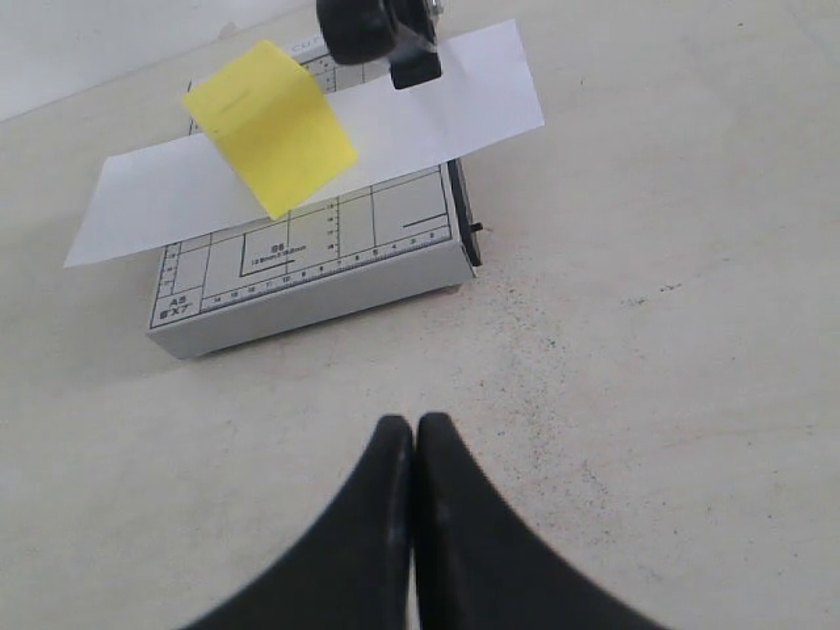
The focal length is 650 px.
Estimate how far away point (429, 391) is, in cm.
31.4
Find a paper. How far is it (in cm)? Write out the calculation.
Location: (264, 110)
Edge pixels: (228, 64), (319, 187)
Size in the image = √((319 − 228)² + (187 − 64)²) = 153 px
True size ≈ 8.2 cm
Distance = focal length × true size ÷ size in the image = 650 × 8.2 ÷ 153 = 34.8 cm
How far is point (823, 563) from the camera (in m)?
0.224
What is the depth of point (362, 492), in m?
0.088
